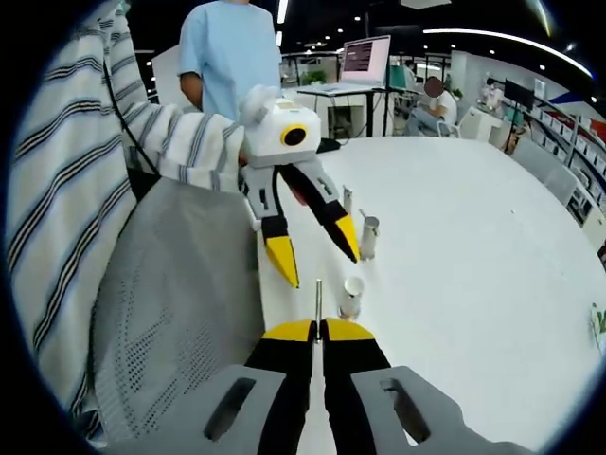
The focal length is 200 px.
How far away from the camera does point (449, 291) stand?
218 millimetres

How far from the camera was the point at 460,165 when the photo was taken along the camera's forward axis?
47.8 centimetres

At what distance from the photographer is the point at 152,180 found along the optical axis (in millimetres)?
194

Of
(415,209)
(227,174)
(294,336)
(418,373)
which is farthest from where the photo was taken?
(415,209)

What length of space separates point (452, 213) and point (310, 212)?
28.1 cm

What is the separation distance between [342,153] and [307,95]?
1.598 metres

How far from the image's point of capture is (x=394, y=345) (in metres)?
0.182

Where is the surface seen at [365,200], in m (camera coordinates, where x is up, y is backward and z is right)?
(0.057, -0.371, 0.100)

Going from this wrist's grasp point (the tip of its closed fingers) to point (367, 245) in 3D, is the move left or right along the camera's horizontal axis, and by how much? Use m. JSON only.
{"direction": "right", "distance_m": 0.067}

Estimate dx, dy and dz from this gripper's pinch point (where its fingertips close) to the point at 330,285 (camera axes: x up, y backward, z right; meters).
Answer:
(-0.009, -0.122, 0.018)

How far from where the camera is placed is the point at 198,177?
0.227m

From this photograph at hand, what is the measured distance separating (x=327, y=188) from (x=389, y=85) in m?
1.885

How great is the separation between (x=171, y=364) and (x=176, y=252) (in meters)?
0.131

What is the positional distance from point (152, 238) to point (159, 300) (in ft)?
0.233

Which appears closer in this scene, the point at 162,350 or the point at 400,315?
the point at 162,350

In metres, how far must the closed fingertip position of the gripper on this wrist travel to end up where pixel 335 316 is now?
0.101

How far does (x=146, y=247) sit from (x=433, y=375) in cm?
34.3

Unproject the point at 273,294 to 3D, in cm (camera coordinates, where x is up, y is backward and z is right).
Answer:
(-8.2, -24.4, -5.2)

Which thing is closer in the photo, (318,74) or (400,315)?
(400,315)

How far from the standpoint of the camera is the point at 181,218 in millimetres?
222

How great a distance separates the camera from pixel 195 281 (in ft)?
0.672

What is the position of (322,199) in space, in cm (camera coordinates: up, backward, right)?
(3.3, -21.0, 0.9)

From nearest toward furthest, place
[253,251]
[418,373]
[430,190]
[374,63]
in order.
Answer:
[418,373] → [253,251] → [430,190] → [374,63]

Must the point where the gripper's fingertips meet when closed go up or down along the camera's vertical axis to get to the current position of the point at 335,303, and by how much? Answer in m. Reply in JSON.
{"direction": "down", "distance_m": 0.027}

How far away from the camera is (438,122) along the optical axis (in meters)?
1.564

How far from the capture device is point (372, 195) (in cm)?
38.1

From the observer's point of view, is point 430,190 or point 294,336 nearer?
point 294,336
